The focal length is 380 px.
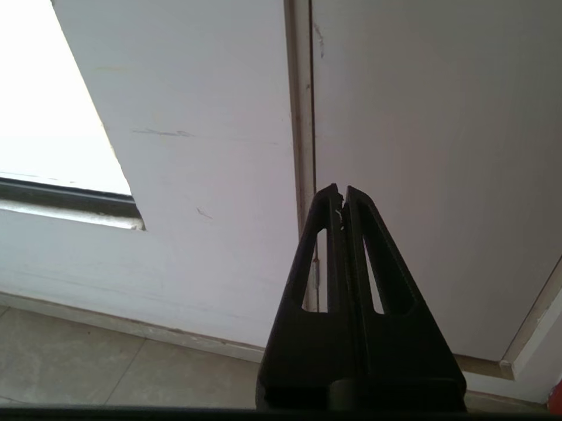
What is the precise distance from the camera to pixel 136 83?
2.267 ft

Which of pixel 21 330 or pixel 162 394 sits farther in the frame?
pixel 21 330

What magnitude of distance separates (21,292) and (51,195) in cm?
56.1

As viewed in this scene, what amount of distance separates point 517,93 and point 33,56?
895mm

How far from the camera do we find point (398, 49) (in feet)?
1.820

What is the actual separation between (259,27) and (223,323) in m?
0.854

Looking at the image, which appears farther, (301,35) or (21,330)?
(21,330)

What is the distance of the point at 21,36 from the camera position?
78.5 cm

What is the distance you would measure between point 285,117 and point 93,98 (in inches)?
14.44

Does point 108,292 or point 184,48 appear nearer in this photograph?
point 184,48

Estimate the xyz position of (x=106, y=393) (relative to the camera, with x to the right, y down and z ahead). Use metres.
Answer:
(-0.532, 0.562, 1.206)

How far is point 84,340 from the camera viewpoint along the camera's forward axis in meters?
1.356

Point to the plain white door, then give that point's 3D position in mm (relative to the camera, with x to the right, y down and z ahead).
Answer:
(458,147), at (298, -107, 623)

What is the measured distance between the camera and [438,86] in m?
0.571

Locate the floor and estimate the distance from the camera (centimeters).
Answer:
(48,357), 132.2 centimeters

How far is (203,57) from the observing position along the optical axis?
622mm

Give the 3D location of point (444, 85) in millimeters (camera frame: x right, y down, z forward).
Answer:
(248, -190, 567)

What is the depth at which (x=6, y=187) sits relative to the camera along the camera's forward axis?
1100 millimetres

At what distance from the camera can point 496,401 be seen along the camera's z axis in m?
0.997
